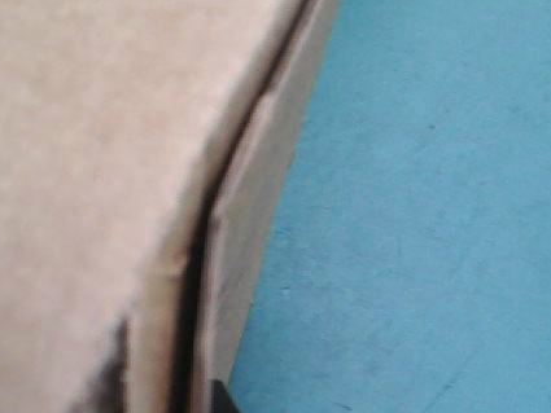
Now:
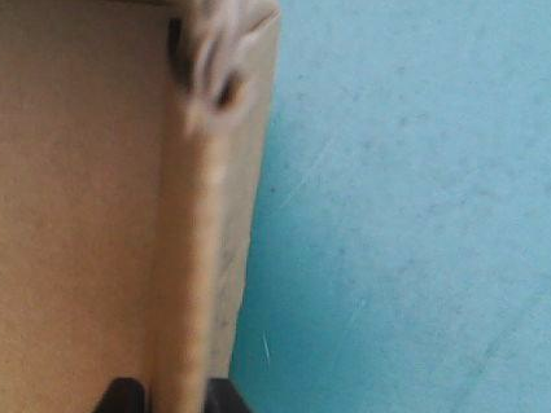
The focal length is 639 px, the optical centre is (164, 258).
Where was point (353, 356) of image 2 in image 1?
[473, 282]
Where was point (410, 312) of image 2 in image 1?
[527, 255]
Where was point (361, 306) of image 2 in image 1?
[485, 242]
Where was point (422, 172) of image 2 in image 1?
[547, 152]
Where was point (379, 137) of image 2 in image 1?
[515, 121]
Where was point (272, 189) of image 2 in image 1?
[423, 141]
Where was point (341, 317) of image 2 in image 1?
[467, 248]
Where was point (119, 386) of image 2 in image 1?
on the gripper
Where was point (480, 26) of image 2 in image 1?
out of view
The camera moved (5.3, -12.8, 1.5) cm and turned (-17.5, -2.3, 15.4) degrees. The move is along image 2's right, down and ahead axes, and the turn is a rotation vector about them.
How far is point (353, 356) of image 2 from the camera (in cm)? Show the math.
Same point in image 1: (473, 282)
Lens distortion: small
Corrected for the turn = (473, 282) rotated by (17.5, 2.3, -15.4) degrees = (492, -12)
Parallax in y = -12 - 356 = -368 px
Pixels from centre = -12 - 258 = -270 px
Depth = (focal length * move down - pixels from centre * move ahead) / parallax = (639 * (-12.8) - (-270) * 1.5) / (-368) = (-8179.2 - (-405)) / (-368) = -7774.2 / (-368) = 21.1 cm
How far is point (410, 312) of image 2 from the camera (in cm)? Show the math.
Same point in image 1: (527, 255)
Lens distortion: small
Corrected for the turn = (527, 255) rotated by (17.5, 2.3, -15.4) degrees = (548, -60)
Parallax in y = -60 - 312 = -372 px
Pixels from centre = -60 - 258 = -318 px
Depth = (focal length * move down - pixels from centre * move ahead) / parallax = (639 * (-12.8) - (-318) * 1.5) / (-372) = (-8179.2 - (-477)) / (-372) = -7702.2 / (-372) = 20.7 cm
